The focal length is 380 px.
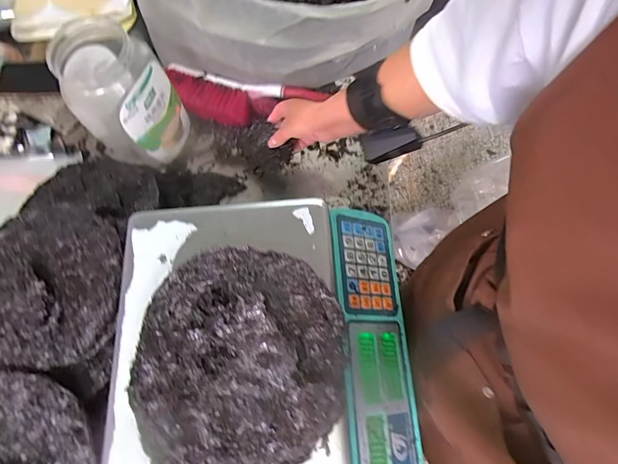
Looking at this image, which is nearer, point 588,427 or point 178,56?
point 588,427

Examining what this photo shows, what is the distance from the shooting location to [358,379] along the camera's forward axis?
39.8 cm

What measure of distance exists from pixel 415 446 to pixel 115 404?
313mm

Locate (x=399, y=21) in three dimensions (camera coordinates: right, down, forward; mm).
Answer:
(148, -342, 617)

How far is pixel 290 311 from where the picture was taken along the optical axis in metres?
0.369

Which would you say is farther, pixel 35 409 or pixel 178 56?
pixel 178 56

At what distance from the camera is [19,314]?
1.505 ft

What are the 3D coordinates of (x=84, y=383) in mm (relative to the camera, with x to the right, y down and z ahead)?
(-276, 187, 459)

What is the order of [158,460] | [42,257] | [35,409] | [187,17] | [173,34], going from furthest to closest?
[173,34] → [187,17] → [42,257] → [35,409] → [158,460]

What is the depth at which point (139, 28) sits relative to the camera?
83.1 cm

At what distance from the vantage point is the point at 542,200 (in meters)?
0.185

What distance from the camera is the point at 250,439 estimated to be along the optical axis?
1.050ft

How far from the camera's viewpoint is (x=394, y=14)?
598 mm

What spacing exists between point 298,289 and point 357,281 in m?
0.091

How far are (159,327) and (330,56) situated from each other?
509 millimetres

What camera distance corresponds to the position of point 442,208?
136.6 centimetres

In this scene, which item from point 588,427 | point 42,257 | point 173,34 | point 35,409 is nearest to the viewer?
point 588,427

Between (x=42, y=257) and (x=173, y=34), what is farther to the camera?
(x=173, y=34)

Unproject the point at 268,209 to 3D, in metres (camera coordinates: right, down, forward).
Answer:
(-0.047, -0.026, 0.444)

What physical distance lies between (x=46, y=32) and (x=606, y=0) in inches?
37.68

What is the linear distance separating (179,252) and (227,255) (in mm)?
67

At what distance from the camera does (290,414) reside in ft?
1.064

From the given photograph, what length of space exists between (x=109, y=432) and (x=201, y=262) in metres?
0.183
